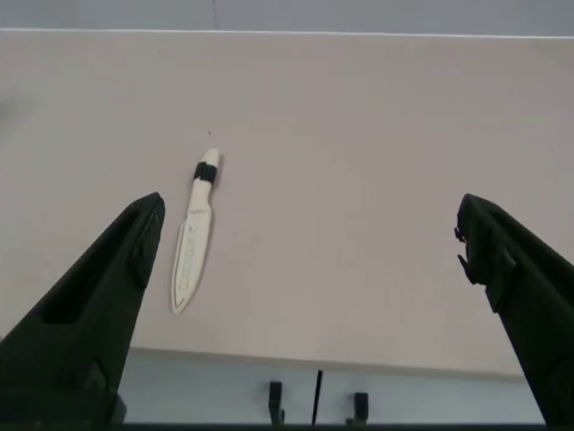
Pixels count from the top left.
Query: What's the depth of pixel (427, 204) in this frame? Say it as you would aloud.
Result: three hundred fifty-one millimetres
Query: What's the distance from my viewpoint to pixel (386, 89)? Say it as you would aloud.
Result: four hundred sixty-seven millimetres
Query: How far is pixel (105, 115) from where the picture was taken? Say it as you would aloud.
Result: four hundred forty-four millimetres
